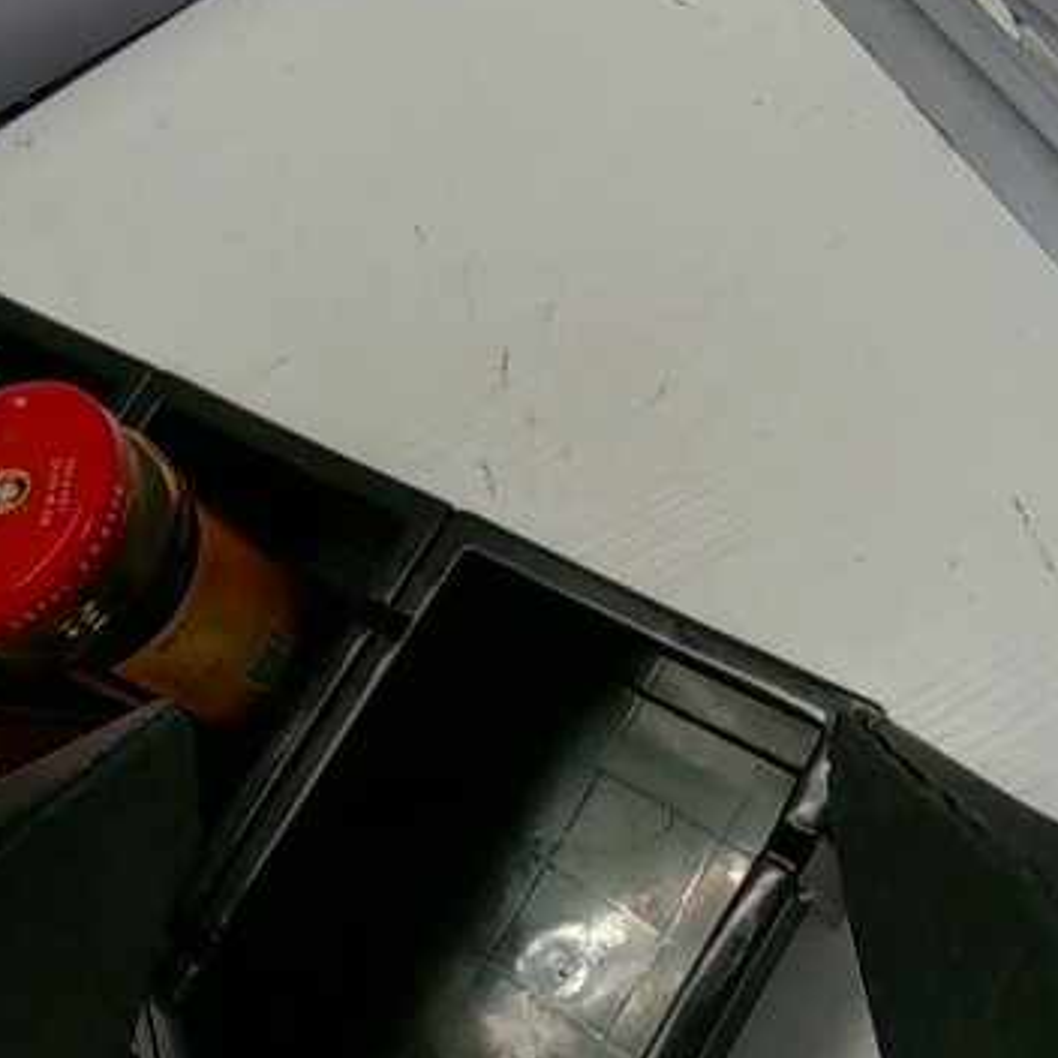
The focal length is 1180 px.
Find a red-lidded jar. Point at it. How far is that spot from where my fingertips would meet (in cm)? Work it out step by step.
Where the fingertips would meet: pixel (510, 735), depth ≈ 14.9 cm
Red-lidded jar: pixel (49, 542), depth ≈ 26.2 cm
Ahead = object depth - fingertip depth = 26.2 - 14.9 = 11.3 cm
Right of the fingertips ≈ -10.8 cm
Down from the fingertips ≈ -3.0 cm
Total distance = √(ahead² + right² + down²) = √(11.3² + (-10.8)² + (-3.0)²) = 15.9 cm
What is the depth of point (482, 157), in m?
0.46
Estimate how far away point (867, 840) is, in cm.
13.2
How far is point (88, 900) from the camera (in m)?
0.12
